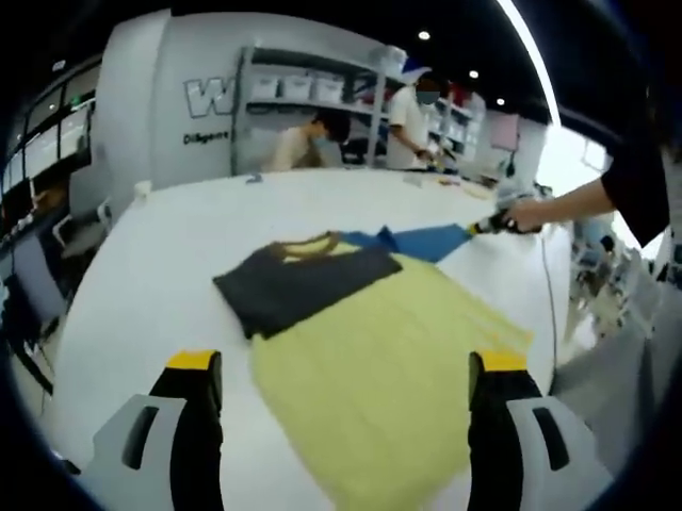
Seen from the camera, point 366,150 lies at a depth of 256 cm.
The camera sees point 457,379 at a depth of 22 cm.
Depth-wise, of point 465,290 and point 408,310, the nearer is point 408,310.
